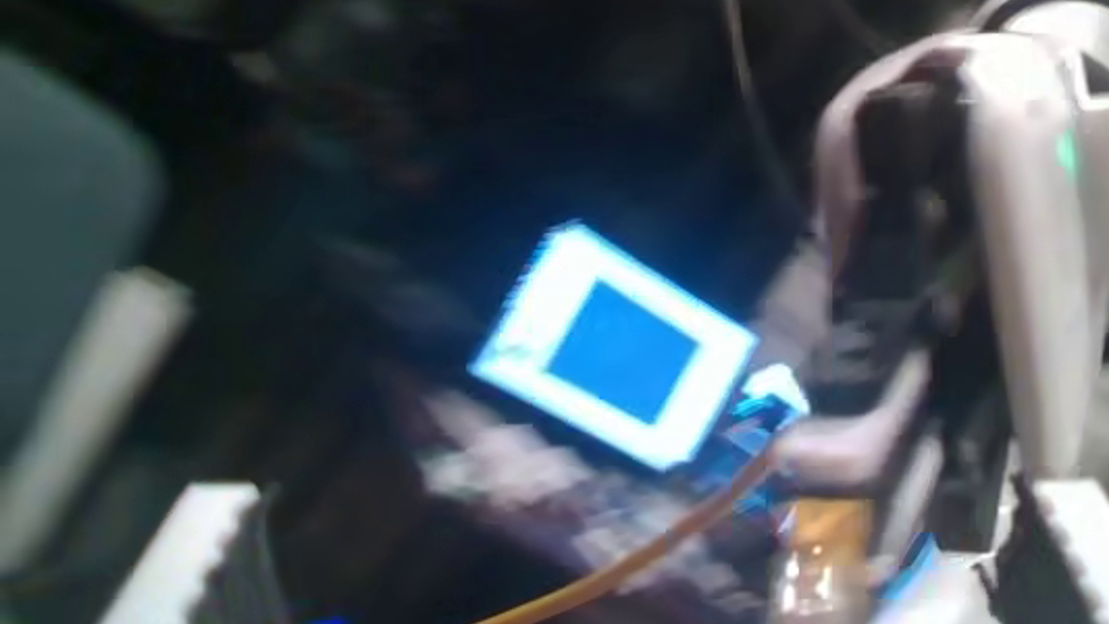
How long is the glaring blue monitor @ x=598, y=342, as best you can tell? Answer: 0.48 meters
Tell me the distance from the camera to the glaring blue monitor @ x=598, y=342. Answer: 2.52 meters
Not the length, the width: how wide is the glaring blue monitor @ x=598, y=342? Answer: 0.34 meters
